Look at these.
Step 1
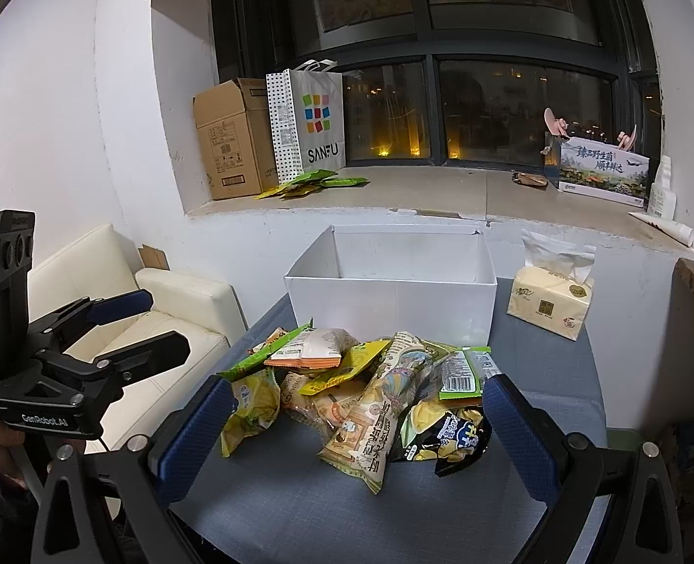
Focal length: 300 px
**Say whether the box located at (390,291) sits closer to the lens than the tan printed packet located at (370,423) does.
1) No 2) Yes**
1

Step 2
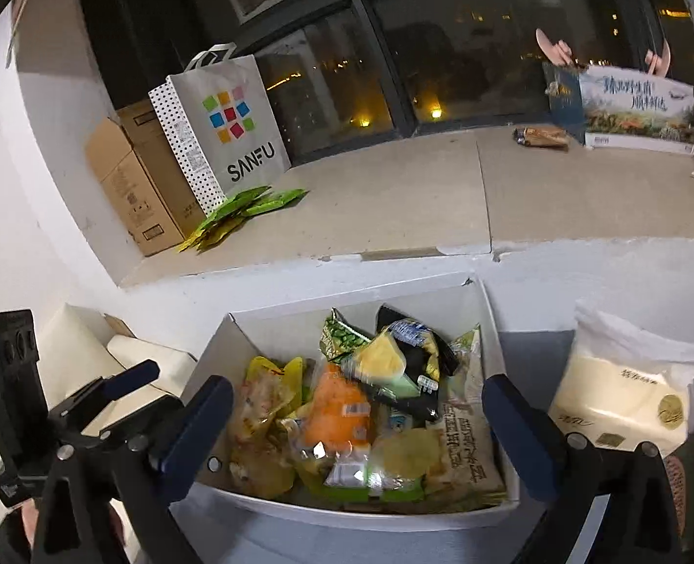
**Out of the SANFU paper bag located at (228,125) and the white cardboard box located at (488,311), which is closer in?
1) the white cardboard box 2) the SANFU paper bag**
1

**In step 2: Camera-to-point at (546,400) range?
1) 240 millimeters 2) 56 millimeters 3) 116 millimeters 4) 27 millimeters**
1

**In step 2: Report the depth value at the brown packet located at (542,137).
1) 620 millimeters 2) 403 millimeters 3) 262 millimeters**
2

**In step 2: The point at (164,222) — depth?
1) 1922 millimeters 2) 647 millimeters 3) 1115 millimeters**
2

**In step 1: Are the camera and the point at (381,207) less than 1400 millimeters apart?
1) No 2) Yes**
2

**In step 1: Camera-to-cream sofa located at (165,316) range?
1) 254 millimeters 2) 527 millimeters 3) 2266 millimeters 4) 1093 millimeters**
4

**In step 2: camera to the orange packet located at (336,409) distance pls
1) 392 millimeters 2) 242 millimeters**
2

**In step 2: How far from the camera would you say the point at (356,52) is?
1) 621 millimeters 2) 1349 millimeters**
1

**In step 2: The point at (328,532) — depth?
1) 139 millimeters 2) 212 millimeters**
2

